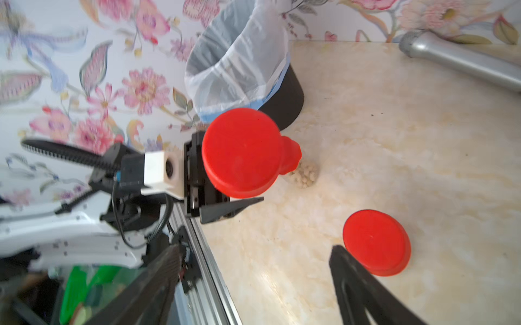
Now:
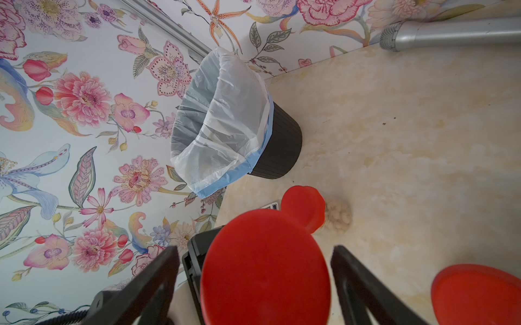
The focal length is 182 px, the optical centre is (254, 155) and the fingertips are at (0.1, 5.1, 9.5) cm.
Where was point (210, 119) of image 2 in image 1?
[232, 52]
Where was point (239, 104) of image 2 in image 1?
[261, 49]
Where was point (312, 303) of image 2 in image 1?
[265, 164]
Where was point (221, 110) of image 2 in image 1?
[243, 48]
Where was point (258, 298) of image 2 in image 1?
[237, 151]
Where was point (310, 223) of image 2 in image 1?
[284, 165]
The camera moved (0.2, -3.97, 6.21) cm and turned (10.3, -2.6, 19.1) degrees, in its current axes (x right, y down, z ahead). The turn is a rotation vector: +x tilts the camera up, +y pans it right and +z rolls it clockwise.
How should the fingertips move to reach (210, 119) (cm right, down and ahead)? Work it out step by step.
In image 1: (232, 52)
Lens distortion: small, but non-square pixels can throw off triangulation
Depth by eye ≈ 29.8 cm
Right of the camera ≈ -7.2 cm
Down from the camera ≈ -5.6 cm
Offset = (right, down, depth) − fingertips = (-7.2, -5.6, 29.8) − (0.1, 5.1, 9.5) = (-7.3, -10.7, 20.3) cm
Between the fingers? no
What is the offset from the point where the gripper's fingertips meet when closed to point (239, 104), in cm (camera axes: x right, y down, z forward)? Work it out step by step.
In image 1: (261, 49)
Lens distortion: small, but non-square pixels can throw off triangulation
Depth by eye ≈ 30.8 cm
Right of the camera ≈ -2.5 cm
Down from the camera ≈ -8.1 cm
Offset = (right, down, depth) − fingertips = (-2.5, -8.1, 30.8) − (0.1, 5.1, 9.5) = (-2.6, -13.2, 21.3) cm
Between the fingers? no
